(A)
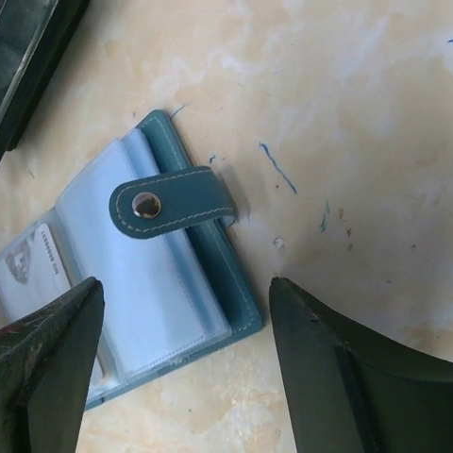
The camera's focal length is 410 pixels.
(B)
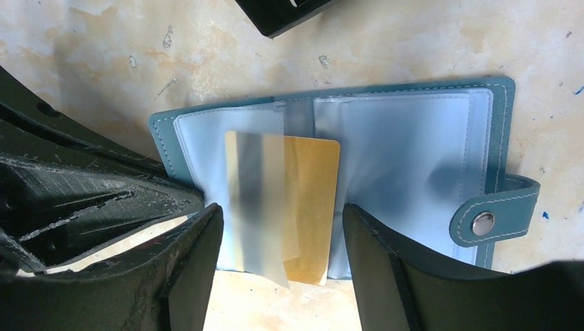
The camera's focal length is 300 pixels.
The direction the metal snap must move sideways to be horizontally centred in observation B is left.
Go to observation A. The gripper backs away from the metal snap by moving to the right.
